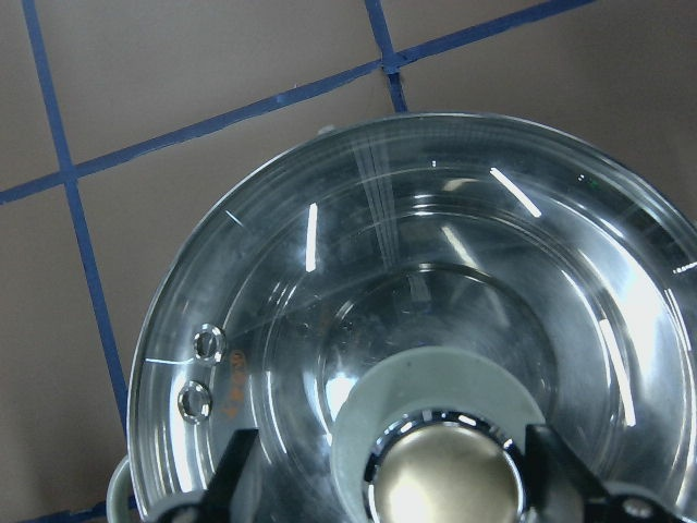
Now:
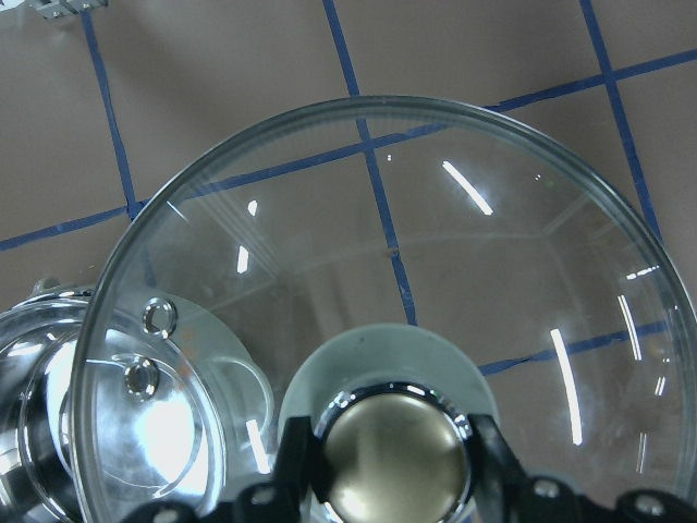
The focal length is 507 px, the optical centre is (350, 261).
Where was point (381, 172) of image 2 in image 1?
out of view
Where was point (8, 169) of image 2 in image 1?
[199, 21]
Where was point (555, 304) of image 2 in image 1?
out of view
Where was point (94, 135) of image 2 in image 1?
out of view
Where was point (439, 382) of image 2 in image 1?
moved
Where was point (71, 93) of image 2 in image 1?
out of view
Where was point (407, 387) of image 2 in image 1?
moved
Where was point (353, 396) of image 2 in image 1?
moved
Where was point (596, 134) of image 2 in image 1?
out of view
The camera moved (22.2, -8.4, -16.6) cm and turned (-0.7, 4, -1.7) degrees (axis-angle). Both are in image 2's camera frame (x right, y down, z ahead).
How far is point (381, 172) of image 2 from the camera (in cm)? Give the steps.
Match in image 1: out of view, so can't triangulate
Estimated depth: about 46.8 cm
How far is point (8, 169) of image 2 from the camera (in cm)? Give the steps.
Match in image 1: (199, 21)
Lens distortion: small
Corrected for the turn = (199, 21) rotated by (0.7, -4, 1.7) degrees = (166, 3)
Shift in y = 3 - 169 = -166 px
Pixels from centre = 3 - 261 = -258 px
Depth = (focal length * move down - pixels from centre * move ahead) / shift = (507 * (-8.4) - (-258) * (-16.6)) / (-166) = (-4258.8 - 4282.8) / (-166) = -8541.6 / (-166) = 51.5 cm
